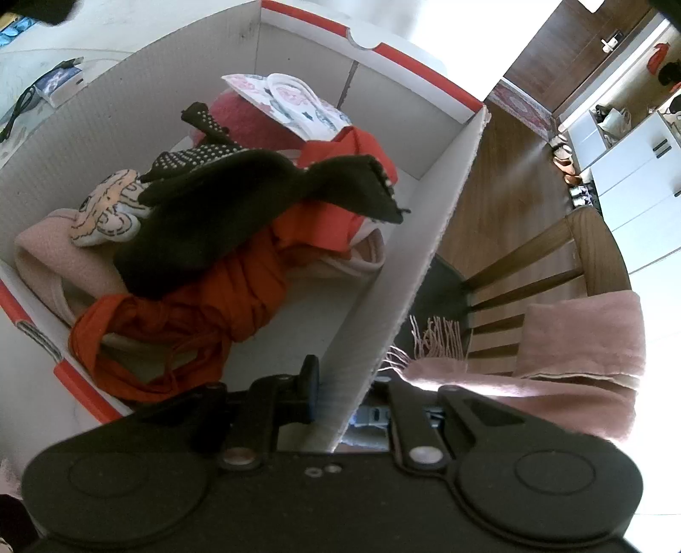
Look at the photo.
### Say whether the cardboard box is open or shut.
The cardboard box is open.

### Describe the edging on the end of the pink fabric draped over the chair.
Long, thin tassels

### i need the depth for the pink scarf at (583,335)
33.5 centimeters.

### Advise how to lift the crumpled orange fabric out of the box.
Pinch a loose fold and lift slowly to avoid snagging.

